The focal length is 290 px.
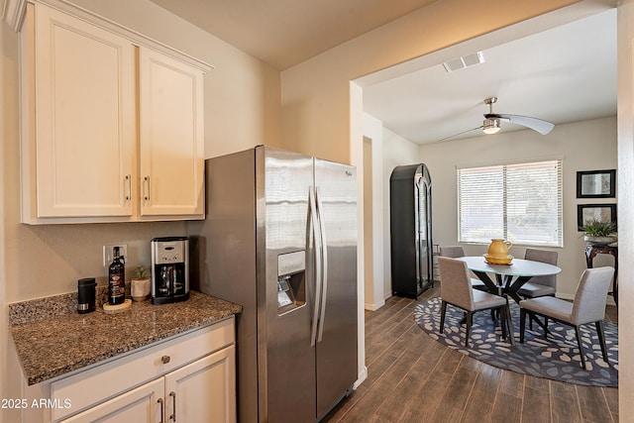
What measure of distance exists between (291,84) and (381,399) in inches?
113

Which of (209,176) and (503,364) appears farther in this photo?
(503,364)

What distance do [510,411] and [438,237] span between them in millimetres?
4222

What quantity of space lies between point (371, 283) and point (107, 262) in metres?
3.35

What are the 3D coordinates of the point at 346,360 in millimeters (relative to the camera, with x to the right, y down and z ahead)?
(221, 1122, 2174)

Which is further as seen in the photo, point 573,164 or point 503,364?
point 573,164

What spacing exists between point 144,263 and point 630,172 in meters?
2.64

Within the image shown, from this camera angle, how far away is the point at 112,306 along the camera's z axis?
5.32ft

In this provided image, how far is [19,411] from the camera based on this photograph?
1420 millimetres

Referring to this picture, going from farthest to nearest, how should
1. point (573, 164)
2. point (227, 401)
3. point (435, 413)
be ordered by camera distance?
point (573, 164)
point (435, 413)
point (227, 401)

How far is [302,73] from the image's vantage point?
2723 mm

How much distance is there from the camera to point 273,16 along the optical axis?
209 cm

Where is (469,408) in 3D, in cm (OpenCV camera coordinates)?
(113, 147, 215)

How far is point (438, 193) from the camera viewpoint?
19.9 ft

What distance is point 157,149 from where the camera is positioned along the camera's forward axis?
1.69 m

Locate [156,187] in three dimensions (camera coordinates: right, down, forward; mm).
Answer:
(-942, -139, 1686)

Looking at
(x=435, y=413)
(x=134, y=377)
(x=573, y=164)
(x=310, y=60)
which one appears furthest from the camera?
(x=573, y=164)

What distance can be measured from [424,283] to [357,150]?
3.51 metres

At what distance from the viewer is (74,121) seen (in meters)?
1.39

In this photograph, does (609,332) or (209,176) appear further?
(609,332)

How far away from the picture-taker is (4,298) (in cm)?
142

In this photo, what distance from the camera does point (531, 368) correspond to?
266 centimetres

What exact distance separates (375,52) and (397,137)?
3321 millimetres
